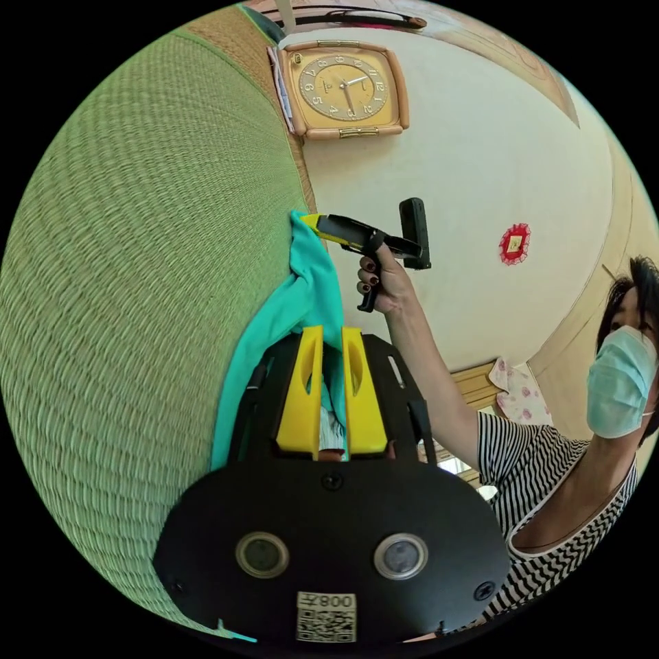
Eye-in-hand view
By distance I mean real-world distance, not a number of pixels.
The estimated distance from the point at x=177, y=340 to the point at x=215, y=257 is 0.052 m.
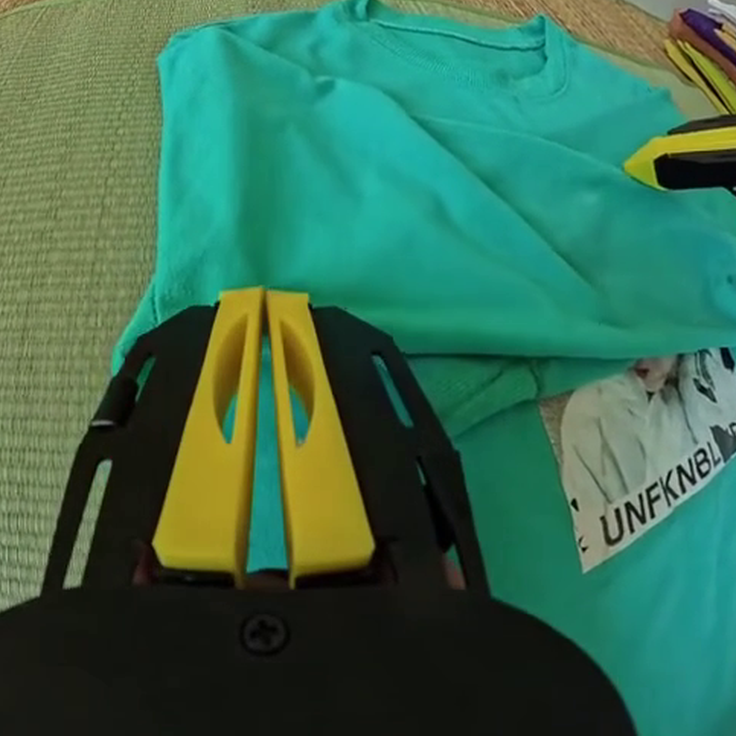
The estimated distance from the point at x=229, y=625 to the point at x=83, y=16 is 0.489 m.
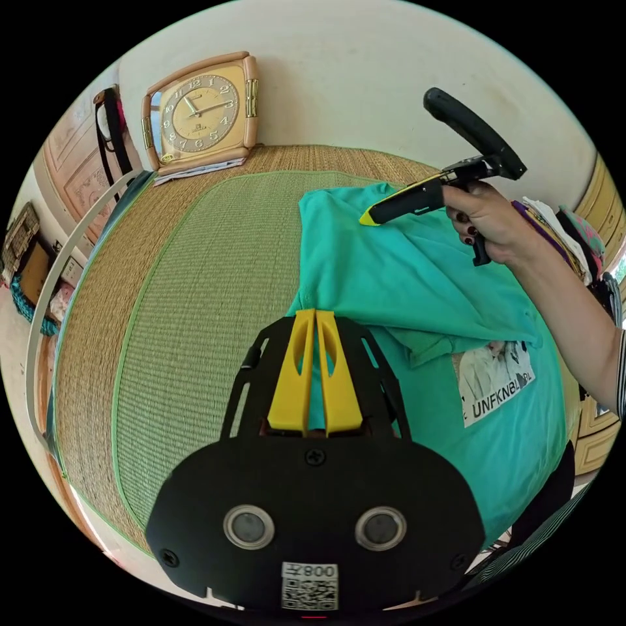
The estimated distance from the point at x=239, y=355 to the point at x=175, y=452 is 0.154 m.
